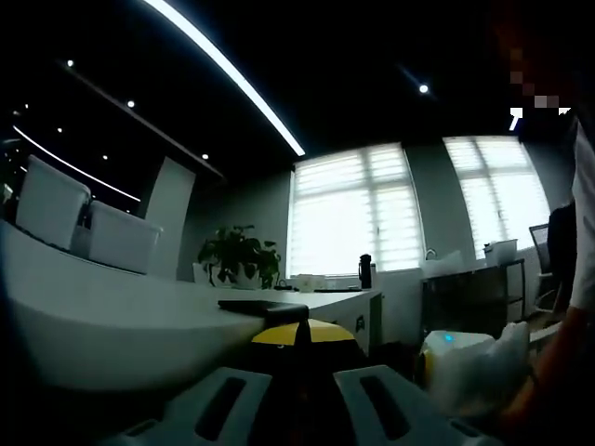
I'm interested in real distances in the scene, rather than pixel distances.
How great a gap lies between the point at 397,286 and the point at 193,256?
3503 millimetres

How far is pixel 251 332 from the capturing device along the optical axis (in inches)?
3.52

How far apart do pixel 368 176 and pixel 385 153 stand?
1.476 feet

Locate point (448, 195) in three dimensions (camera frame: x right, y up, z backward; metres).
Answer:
(1.777, 0.381, -1.910)

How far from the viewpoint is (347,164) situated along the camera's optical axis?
106.25 inches

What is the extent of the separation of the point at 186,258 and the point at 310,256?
268.7 cm

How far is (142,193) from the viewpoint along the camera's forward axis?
2.510 metres

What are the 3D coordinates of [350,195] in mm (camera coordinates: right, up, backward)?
(625, 411, -2530)

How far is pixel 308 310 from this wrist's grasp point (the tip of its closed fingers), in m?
0.011

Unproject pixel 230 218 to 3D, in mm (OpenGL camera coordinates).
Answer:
(-1285, 137, -3270)

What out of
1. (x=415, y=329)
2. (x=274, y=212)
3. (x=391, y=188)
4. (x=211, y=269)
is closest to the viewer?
(x=211, y=269)

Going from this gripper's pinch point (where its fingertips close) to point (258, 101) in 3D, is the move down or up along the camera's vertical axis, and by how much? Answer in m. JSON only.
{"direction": "up", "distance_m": 1.391}

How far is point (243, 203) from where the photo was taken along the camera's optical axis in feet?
10.690

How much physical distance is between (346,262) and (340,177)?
3.876 ft

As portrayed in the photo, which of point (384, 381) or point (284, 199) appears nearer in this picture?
point (384, 381)

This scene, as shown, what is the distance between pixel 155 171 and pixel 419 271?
403.7cm

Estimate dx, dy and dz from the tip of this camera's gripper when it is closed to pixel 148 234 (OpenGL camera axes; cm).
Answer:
(-70.4, 1.4, -56.3)

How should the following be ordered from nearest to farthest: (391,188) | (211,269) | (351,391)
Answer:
(351,391) < (211,269) < (391,188)

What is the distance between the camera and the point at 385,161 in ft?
8.065

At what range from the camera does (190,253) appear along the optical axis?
348.4cm

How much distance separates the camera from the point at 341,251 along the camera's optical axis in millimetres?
2358

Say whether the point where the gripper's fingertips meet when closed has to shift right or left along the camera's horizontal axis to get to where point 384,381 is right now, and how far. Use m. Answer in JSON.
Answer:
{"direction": "right", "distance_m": 0.031}

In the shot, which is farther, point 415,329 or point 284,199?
point 284,199

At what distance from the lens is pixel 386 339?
1755 millimetres

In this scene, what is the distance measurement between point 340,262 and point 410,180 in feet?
4.568

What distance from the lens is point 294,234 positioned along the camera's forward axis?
8.907ft

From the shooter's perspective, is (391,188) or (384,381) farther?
(391,188)
